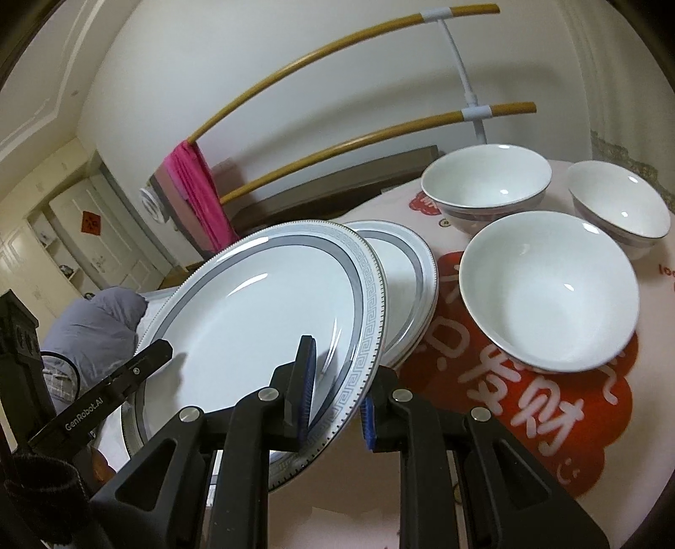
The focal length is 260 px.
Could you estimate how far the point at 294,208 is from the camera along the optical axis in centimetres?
140.4

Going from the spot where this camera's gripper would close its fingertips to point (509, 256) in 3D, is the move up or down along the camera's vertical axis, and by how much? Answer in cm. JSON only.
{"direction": "up", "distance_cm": 5.0}

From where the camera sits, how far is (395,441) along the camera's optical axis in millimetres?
64

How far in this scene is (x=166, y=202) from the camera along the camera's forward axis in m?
1.631

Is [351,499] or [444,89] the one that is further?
[444,89]

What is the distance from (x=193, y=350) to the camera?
0.632 feet

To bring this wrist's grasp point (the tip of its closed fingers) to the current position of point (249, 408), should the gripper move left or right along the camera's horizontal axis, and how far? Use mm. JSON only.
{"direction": "left", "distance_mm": 26}

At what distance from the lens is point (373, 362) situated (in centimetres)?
9.0

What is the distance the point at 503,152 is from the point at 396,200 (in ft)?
0.561

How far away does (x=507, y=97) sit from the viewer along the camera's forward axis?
850mm

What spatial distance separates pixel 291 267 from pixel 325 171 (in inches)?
57.91

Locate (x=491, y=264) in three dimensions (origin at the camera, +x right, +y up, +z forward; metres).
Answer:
(0.102, 0.009, 0.147)

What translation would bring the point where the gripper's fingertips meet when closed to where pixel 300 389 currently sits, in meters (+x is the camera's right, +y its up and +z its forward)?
(-0.012, -0.001, -0.048)

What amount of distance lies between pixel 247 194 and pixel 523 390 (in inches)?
76.88

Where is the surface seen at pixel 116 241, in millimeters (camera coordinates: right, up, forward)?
(-2961, 486, 2626)

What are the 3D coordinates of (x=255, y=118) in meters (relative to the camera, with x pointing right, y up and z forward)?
(-0.475, 0.974, 1.337)

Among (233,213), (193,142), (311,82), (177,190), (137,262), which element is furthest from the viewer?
(137,262)

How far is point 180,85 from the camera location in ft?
3.957

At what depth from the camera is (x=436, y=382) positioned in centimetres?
15.3

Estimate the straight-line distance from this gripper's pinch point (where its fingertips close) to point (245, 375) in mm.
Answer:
72

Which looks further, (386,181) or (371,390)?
(386,181)

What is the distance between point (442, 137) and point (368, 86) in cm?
47.1

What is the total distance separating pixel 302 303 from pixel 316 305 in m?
0.014

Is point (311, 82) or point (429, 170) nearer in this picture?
point (429, 170)

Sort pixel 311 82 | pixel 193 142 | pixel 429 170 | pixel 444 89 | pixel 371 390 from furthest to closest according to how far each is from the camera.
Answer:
pixel 193 142 → pixel 311 82 → pixel 444 89 → pixel 429 170 → pixel 371 390

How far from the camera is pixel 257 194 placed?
5.810 ft

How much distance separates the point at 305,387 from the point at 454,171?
9.66 inches
